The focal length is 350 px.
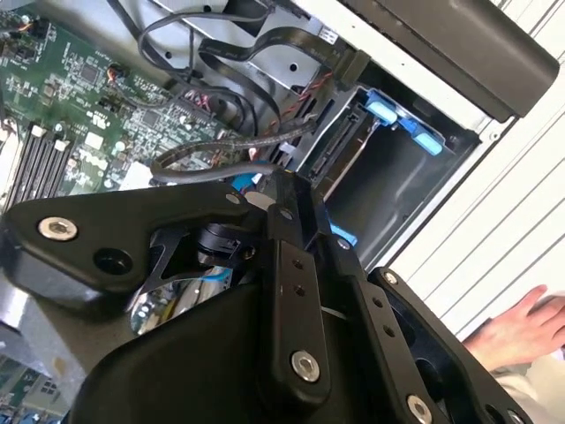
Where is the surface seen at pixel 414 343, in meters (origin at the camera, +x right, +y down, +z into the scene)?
(0.040, 0.040, 0.103)

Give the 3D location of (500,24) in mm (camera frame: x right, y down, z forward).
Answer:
(100, -85, 157)

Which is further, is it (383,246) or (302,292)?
(383,246)

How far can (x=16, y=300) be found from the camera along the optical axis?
0.214 ft

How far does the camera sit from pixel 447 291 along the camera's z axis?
1.387 ft

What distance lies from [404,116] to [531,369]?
0.96 m

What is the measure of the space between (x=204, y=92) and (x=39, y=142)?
0.529 feet

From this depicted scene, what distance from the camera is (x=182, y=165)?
1.086 ft

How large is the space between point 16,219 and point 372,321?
80 mm

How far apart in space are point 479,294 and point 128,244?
1.507ft

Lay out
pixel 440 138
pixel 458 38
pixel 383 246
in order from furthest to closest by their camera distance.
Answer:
1. pixel 383 246
2. pixel 440 138
3. pixel 458 38

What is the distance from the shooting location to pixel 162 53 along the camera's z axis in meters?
0.30

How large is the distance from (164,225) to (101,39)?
0.933 feet

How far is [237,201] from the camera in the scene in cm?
11.4

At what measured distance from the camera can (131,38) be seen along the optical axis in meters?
0.30

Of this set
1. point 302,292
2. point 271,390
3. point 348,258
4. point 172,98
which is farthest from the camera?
point 172,98

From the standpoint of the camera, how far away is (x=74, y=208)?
3.00 inches

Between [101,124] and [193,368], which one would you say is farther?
[101,124]

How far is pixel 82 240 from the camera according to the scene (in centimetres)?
7.0

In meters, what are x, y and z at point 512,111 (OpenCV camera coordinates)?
(0.112, -0.048, 0.168)

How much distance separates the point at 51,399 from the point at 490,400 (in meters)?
0.39

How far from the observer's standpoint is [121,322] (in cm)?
6.9

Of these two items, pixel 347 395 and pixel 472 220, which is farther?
pixel 472 220
